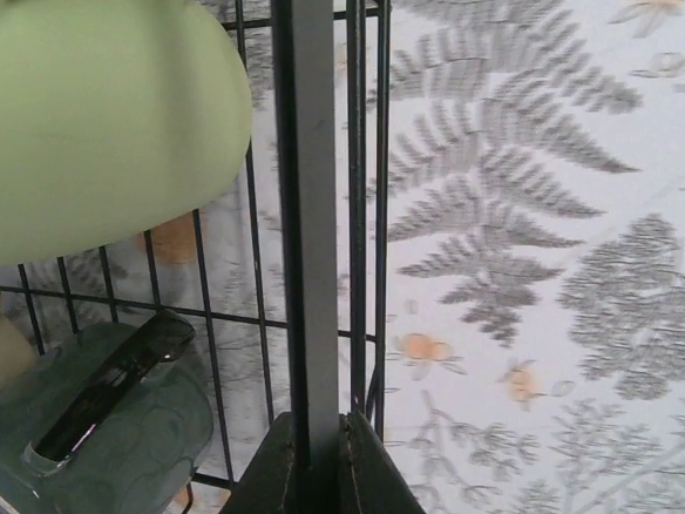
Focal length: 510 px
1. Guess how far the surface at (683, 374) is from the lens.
202 mm
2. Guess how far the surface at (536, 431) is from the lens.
227 mm
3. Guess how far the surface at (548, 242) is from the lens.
196 mm
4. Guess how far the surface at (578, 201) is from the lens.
189 mm
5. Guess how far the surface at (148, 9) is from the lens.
126 mm
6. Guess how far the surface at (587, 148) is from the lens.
182 mm
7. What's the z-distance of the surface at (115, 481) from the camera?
175 mm
